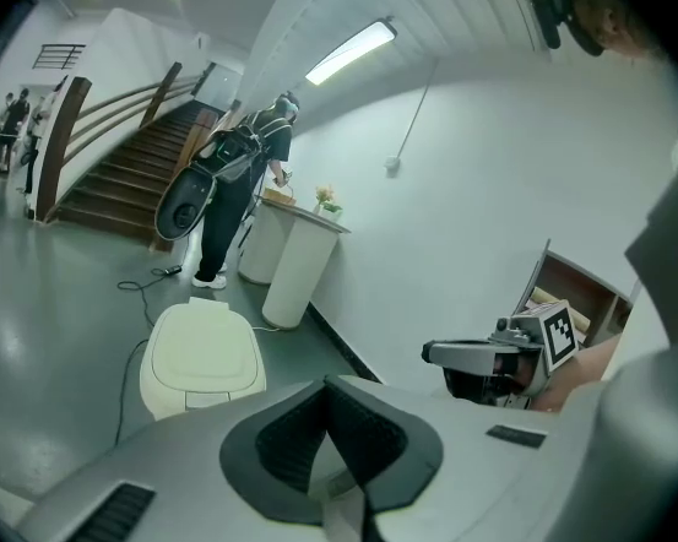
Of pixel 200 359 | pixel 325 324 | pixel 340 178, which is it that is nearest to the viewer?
pixel 200 359

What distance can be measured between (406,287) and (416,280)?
0.235 feet

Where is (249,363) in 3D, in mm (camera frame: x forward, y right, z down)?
(315, -176, 183)

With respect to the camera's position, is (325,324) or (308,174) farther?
(308,174)

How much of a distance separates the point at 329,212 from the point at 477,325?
1409 millimetres

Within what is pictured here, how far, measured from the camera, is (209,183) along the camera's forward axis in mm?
914

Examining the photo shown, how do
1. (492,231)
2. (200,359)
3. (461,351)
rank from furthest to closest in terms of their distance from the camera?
(492,231), (200,359), (461,351)

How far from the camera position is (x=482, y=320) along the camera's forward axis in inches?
28.18

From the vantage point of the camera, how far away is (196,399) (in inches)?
7.46

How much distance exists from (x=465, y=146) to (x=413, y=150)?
0.381 metres

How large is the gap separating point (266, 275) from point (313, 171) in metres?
1.537

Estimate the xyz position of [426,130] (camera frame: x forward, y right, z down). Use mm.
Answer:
(1145, 654, -1047)

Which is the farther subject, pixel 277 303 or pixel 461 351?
pixel 277 303

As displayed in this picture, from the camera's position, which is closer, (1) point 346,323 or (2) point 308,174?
(1) point 346,323

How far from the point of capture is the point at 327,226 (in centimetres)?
109.3

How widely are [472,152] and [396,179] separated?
53.8 cm

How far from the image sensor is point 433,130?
1.100 m

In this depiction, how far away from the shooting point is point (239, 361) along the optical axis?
12.10 inches

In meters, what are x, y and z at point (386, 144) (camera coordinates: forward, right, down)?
(1.410, 0.417, -1.086)

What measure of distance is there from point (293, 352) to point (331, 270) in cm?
75.1

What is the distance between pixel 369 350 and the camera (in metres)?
1.106

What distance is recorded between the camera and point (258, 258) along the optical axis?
164.1 cm

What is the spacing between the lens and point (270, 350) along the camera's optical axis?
0.972 meters
